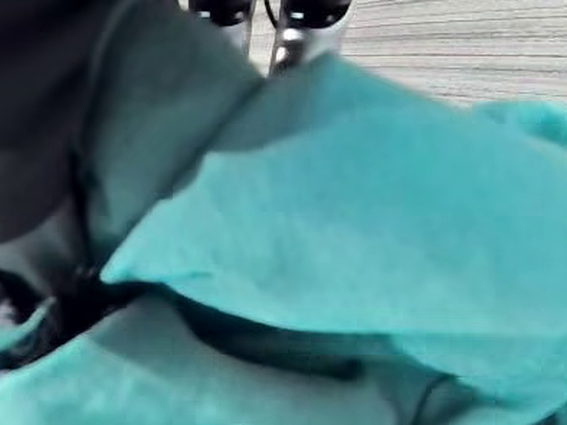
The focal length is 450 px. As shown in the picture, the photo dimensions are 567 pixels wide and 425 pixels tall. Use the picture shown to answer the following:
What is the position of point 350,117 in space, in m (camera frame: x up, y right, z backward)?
(0.016, 0.011, -0.079)

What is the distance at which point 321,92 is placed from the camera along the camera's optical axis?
0.079 meters

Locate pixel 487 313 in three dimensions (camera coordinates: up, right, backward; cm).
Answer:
(-1.6, 3.1, -7.7)

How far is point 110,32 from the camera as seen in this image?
0.221 ft

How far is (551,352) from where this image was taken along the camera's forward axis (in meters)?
0.080

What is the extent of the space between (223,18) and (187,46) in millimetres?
43

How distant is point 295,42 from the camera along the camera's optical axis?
0.382 feet

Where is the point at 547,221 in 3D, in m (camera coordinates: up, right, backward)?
(-0.001, 0.043, -0.083)

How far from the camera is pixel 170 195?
7.3 cm

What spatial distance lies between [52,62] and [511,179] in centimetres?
7.5

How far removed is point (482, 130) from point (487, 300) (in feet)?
0.095

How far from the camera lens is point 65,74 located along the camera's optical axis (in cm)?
6.0

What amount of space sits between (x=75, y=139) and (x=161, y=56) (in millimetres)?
20

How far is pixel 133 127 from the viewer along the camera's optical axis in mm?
70

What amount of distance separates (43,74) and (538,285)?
81 mm

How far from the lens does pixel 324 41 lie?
0.115 meters

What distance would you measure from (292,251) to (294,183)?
11 millimetres

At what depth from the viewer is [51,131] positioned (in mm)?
63
